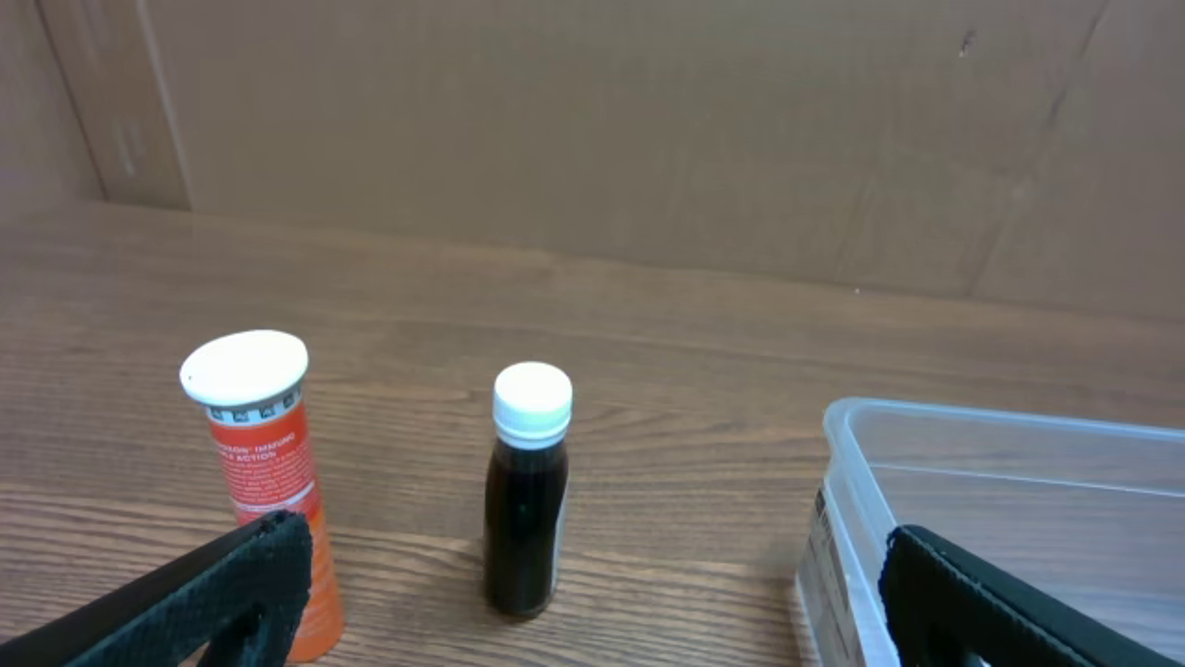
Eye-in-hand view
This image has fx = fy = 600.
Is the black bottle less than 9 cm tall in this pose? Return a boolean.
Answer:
False
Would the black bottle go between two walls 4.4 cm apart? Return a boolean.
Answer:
True
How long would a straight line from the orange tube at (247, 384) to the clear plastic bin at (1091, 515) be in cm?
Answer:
35.5 cm.
